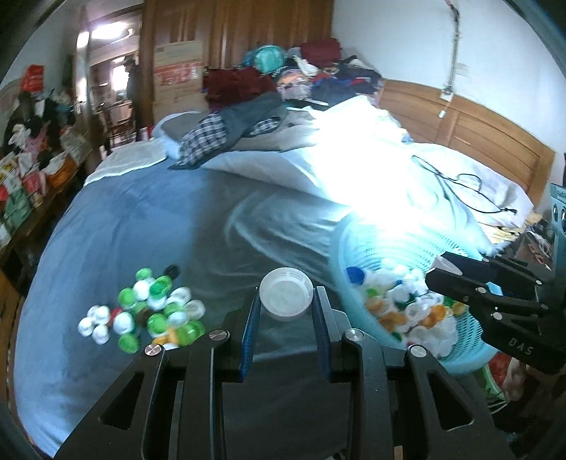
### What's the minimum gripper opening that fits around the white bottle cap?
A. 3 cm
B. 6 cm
A. 3 cm

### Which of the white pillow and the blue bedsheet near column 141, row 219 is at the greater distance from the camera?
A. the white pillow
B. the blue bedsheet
A. the white pillow

